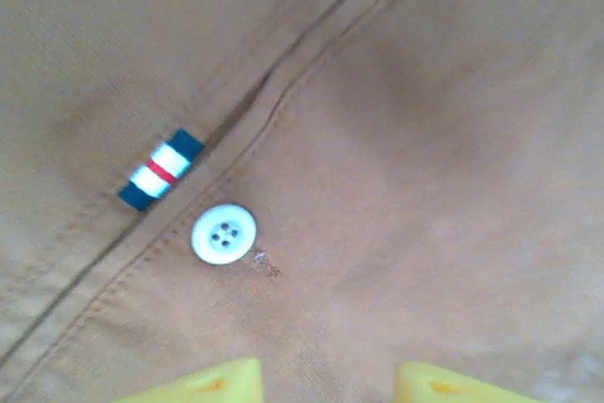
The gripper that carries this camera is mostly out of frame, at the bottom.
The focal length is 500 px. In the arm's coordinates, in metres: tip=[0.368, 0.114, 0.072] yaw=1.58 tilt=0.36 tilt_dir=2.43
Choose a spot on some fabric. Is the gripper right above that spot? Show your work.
Fabric: pixel (464, 102)
Going straight down, the gripper lands at: (279, 276)
Gap right in the image ~ 0.056 m
Gap up in the image ~ 0.052 m
Image right, in the arm's axes = (cos(yaw), sin(yaw)) = (cos(1.58), sin(1.58)) = (-0.009, 1.000)
Image up, in the arm's axes = (-sin(yaw), cos(yaw)) = (-1.000, -0.009)
Move = gap right * image right + gap up * image up = 0.056 * (-0.009, 1.000) + 0.052 * (-1.000, -0.009) = (-0.053, 0.056) m
Goal = tip + move = (0.368, 0.114) + (-0.053, 0.056) = (0.315, 0.170) m
Distance to move = sqrt((-0.053)**2 + 0.056**2) = 0.077 m
Lined up (within 0.02 m)? 0.077 >= 0.02, so no
